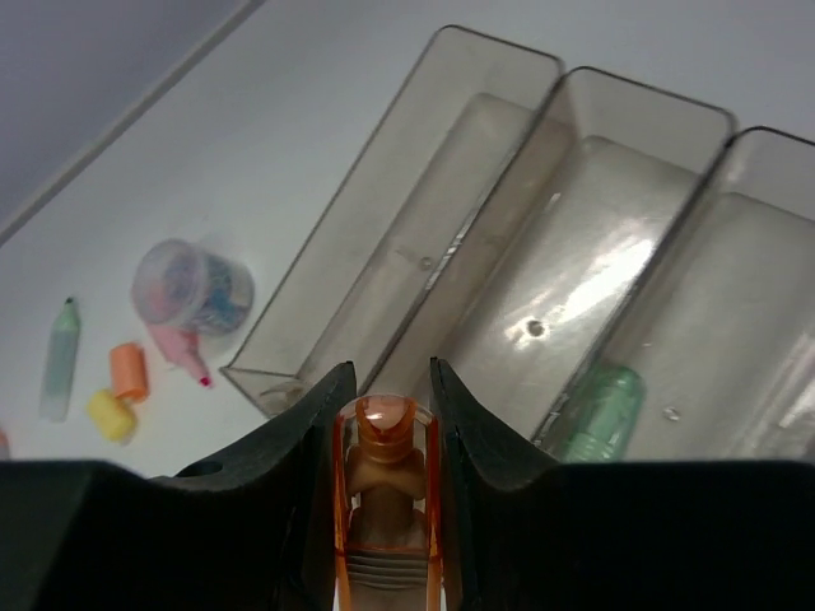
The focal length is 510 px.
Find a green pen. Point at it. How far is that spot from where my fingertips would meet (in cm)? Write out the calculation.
Where the fingertips would meet: at (392, 374), depth ≈ 14.9 cm
Green pen: at (57, 381), depth ≈ 41.6 cm
Ahead = object depth - fingertip depth = 41.6 - 14.9 = 26.7 cm
Right of the fingertips ≈ -28.9 cm
Down from the fingertips ≈ 4.1 cm
Distance = sqrt(ahead^2 + right^2 + down^2) = sqrt(26.7^2 + (-28.9)^2 + 4.1^2) = 39.6 cm
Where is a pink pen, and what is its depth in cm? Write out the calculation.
Location: (176, 344)
Edge pixels: (168, 362), (197, 344)
Apparent size = sqrt((197 - 168)^2 + (362 - 344)^2) = 34 px
Physical size ≈ 2.5 cm
Distance = focal length * physical size / apparent size = 510 * 2.5 / 34 = 37.5 cm
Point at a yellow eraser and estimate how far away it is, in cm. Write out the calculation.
Location: (111, 416)
Edge pixels: (91, 397), (129, 434)
Apparent size = sqrt((129 - 91)^2 + (434 - 397)^2) = 53 px
Physical size ≈ 4.2 cm
Distance = focal length * physical size / apparent size = 510 * 4.2 / 53 = 40.4 cm
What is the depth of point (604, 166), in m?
0.279
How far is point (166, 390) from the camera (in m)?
0.372
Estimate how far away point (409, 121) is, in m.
0.338
